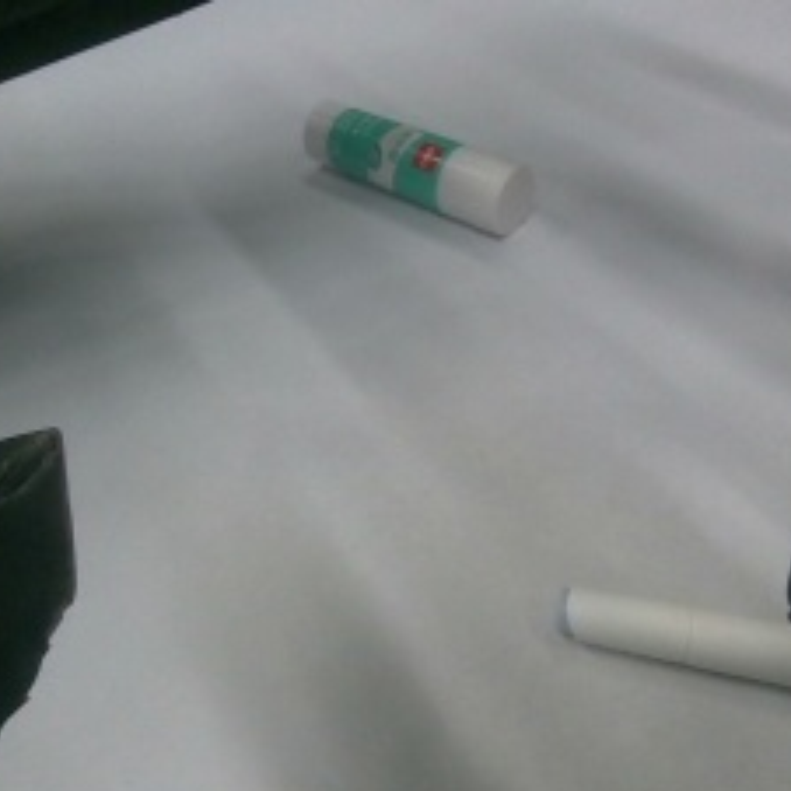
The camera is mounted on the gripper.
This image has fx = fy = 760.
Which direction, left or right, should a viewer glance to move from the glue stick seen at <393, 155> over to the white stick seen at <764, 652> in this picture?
Right

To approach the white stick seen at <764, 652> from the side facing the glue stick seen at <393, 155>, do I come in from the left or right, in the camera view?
Left

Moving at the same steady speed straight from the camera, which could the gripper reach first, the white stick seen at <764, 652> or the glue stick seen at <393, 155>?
The white stick

